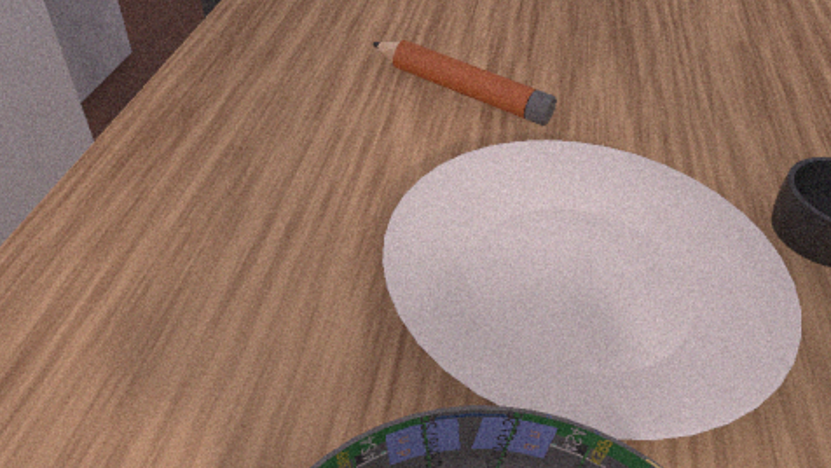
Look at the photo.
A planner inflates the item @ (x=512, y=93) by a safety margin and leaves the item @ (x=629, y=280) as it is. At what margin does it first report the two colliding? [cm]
3.7
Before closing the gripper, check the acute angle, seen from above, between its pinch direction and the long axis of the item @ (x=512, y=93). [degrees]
33
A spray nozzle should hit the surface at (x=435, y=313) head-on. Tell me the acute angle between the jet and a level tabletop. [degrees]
70
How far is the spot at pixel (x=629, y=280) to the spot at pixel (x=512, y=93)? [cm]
14.4
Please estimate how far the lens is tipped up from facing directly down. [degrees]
48
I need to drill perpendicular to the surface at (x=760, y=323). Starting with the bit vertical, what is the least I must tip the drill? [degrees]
20
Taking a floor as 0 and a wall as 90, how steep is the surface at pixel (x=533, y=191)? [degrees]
24
